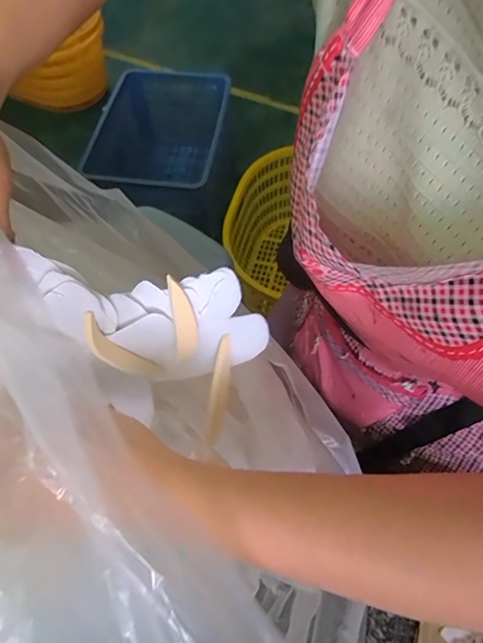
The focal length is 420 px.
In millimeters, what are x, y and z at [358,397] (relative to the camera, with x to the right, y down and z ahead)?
(130, 84, 464)

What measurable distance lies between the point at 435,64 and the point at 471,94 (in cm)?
2.1

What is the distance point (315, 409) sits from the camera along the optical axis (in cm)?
31.1

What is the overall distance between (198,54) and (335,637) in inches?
95.69

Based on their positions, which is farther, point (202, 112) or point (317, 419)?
point (202, 112)

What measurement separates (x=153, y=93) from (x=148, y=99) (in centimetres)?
3.9

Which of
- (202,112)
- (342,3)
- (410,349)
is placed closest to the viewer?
(342,3)

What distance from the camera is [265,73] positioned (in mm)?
2327

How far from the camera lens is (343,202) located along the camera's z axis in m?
0.26

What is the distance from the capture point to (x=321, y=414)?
0.31m

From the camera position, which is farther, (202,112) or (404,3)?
(202,112)

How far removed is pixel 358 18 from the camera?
7.53 inches

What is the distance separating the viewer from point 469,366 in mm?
223

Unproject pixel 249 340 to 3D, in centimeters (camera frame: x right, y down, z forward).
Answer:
(0.5, 1.2, 25.8)

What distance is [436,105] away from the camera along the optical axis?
193mm

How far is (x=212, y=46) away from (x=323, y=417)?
236.8 cm

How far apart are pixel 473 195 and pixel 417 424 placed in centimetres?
30.3

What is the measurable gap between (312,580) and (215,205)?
149.4 cm

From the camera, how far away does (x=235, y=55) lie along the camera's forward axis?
2.22 meters

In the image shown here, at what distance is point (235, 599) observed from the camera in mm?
180

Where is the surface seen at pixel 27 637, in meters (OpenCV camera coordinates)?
(-0.071, 0.105, 0.139)

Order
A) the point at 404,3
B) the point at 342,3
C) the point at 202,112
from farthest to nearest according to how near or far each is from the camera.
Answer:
1. the point at 202,112
2. the point at 342,3
3. the point at 404,3

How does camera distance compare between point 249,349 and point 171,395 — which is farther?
point 171,395
